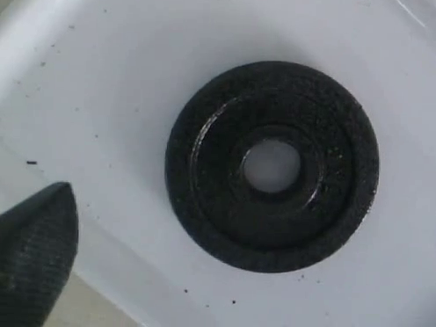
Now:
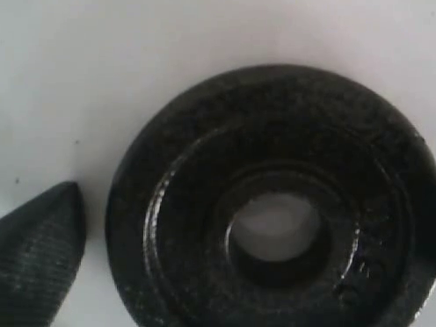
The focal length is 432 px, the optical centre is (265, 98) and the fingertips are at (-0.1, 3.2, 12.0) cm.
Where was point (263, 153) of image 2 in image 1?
[263, 114]
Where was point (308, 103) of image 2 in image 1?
[290, 81]
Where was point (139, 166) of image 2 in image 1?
[188, 121]
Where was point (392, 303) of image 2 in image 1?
[345, 213]
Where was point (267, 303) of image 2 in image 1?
[266, 211]
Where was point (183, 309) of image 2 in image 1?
[212, 217]
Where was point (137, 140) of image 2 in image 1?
[187, 105]
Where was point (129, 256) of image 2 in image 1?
[180, 177]
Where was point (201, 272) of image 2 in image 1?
[224, 191]
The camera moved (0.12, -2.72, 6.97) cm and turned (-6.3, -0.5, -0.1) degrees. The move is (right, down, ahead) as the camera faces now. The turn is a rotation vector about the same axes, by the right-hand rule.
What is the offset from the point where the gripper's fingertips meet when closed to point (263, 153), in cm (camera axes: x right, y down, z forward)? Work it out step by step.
Match in image 1: (263, 114)
Lens distortion: small
With the camera's turn undone = (263, 114) rotated by (6.3, 0.5, 0.1) degrees = (267, 66)
Shift in y = 66 - 153 = -87 px
Pixels from centre = 66 - 98 = -32 px
Depth = (focal length * move down - pixels from centre * move ahead) / shift = (432 * (-2.72) - (-32) * 6.97) / (-87) = (-1175.04 - (-223.04)) / (-87) = -952 / (-87) = 10.9 cm
Right of the camera = (x - centre x) * depth / focal length = (263 - 265) * 10.9 / 432 = -0.1 cm
Down from the camera = (y - centre y) * depth / focal length = (153 - 98) * 10.9 / 432 = 1.4 cm
Offset = (right, down, depth) - fingertips = (-0.1, 1.4, 10.9) - (-0.1, 3.2, 12.0) = (0.0, -1.8, -1.1) cm
Between the fingers? no
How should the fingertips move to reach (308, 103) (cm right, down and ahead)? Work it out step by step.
Match in image 1: (290, 81)
Lens distortion: small
With the camera's turn undone = (290, 81) rotated by (6.3, 0.5, 0.1) degrees = (294, 33)
Shift in y = 33 - 103 = -70 px
Pixels from centre = 33 - 98 = -65 px
Depth = (focal length * move down - pixels from centre * move ahead) / shift = (432 * (-2.72) - (-65) * 6.97) / (-70) = (-1175.04 - (-453.05)) / (-70) = -721.99 / (-70) = 10.3 cm
Right of the camera = (x - centre x) * depth / focal length = (308 - 265) * 10.3 / 432 = 1.0 cm
Down from the camera = (y - centre y) * depth / focal length = (103 - 98) * 10.3 / 432 = 0.1 cm
Offset = (right, down, depth) - fingertips = (1.0, 0.1, 10.3) - (-0.1, 3.2, 12.0) = (1.1, -3.1, -1.7) cm
Between the fingers? no
